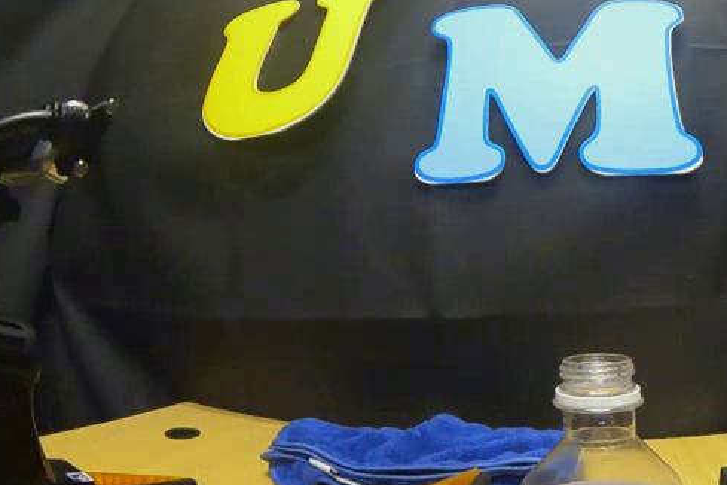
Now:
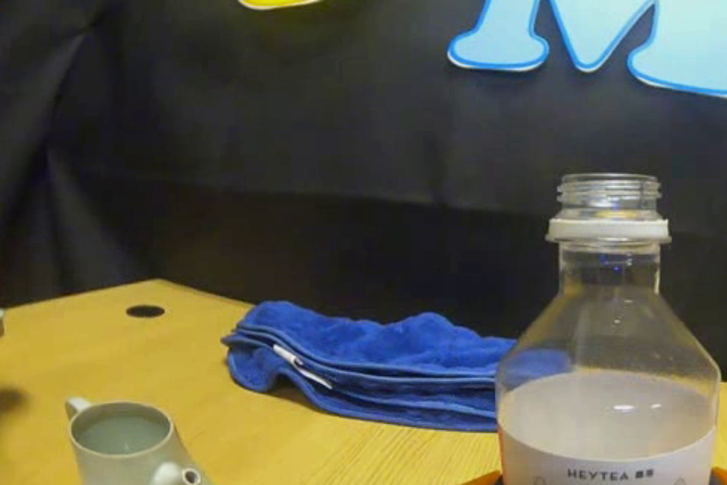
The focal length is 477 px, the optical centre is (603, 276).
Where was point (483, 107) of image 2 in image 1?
[456, 220]
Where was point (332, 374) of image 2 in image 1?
[365, 478]
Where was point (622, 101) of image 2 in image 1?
[581, 194]
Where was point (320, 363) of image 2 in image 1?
[353, 470]
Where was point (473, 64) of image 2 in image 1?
[440, 180]
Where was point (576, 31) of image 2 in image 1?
[527, 133]
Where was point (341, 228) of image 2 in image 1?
[349, 342]
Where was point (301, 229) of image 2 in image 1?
[312, 347]
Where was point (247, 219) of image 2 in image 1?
[260, 341]
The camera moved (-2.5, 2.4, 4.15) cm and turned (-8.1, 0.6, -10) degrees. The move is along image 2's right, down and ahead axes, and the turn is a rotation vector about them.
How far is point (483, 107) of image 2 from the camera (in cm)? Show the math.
In image 1: (456, 220)
Lens distortion: too large to triangulate
Depth ≈ 45.7 cm
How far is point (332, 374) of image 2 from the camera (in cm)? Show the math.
In image 1: (365, 478)
Lens distortion: too large to triangulate
Depth ≈ 30.6 cm
